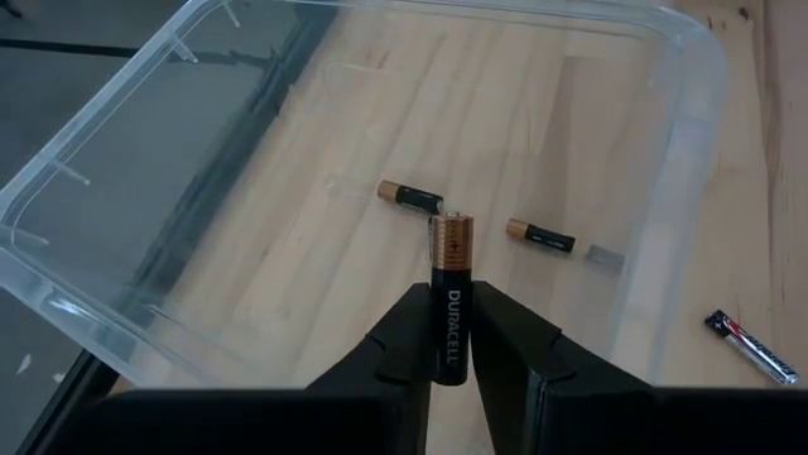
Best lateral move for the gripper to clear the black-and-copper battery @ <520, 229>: left.
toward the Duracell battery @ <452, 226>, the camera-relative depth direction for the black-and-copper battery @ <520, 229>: closer
